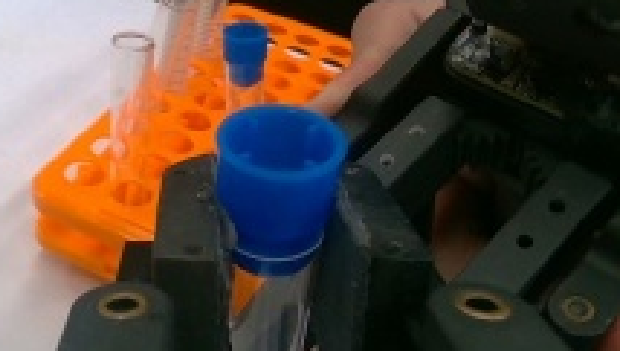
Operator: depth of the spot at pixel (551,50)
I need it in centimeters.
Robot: 13.8
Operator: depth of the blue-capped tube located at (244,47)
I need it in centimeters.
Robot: 22.0
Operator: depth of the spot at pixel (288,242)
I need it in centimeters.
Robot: 9.1
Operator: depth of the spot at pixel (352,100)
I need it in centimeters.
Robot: 15.0
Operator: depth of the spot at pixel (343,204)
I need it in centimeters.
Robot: 9.3
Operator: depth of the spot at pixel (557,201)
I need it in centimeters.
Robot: 13.2
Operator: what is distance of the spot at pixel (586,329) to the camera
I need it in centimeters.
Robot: 11.3
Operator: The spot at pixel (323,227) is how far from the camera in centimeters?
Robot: 9.4
